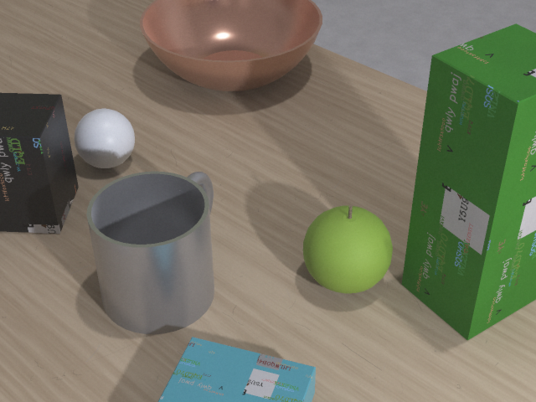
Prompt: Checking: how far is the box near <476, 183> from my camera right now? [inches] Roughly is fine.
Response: 20

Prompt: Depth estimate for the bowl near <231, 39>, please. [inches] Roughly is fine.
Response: 36

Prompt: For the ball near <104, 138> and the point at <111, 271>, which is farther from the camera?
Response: ball near <104, 138>

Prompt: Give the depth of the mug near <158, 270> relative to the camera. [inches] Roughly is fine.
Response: 21

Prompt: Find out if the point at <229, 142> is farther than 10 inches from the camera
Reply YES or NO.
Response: YES

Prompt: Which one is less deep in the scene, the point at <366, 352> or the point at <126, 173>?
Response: point at <366, 352>

